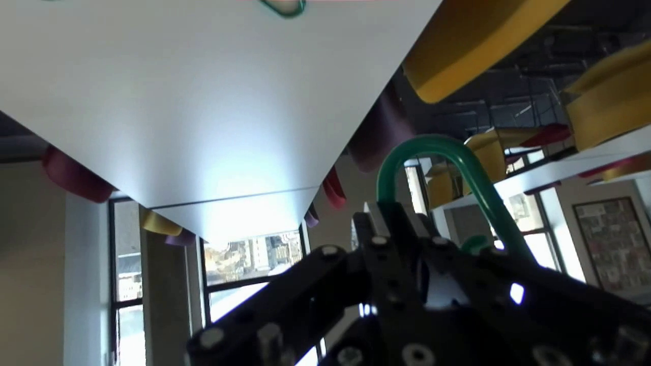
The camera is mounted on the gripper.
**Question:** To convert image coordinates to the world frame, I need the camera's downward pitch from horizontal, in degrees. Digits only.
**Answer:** 14

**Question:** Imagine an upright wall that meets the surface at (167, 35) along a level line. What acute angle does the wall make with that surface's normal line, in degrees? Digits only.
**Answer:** 0

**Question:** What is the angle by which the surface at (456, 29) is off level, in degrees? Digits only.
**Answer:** 76

